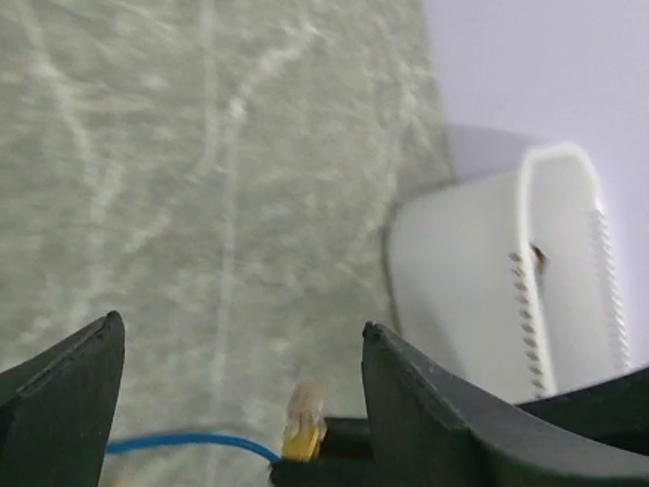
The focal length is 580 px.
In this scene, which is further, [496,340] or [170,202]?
[496,340]

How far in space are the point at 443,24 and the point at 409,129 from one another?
0.183 meters

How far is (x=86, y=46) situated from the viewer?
344mm

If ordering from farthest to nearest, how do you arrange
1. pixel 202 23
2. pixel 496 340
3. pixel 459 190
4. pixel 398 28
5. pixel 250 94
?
pixel 398 28 → pixel 459 190 → pixel 496 340 → pixel 250 94 → pixel 202 23

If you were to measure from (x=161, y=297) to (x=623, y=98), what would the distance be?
54.9 cm

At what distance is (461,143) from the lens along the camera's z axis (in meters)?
0.764

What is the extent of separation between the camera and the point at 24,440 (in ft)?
0.277

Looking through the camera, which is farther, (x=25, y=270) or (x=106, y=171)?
(x=106, y=171)

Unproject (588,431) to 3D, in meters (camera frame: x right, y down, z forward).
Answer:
(0.068, 0.049, 0.155)

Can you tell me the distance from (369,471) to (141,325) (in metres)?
0.220

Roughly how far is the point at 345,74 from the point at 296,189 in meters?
0.152

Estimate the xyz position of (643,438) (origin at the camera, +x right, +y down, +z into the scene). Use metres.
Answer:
(0.077, 0.048, 0.147)

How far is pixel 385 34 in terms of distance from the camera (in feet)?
2.126

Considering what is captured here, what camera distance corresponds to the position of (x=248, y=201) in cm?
44.1

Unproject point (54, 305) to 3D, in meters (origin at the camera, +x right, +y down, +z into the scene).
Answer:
(-0.148, 0.034, 0.305)

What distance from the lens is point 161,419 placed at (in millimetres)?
350

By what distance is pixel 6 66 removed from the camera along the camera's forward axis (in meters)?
0.302

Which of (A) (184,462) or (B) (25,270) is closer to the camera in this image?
(B) (25,270)

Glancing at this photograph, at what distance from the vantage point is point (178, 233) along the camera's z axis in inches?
15.07

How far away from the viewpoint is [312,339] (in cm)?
47.9

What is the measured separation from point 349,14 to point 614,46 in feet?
0.950

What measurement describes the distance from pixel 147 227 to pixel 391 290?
29.1 centimetres

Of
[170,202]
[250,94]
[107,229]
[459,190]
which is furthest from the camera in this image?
[459,190]
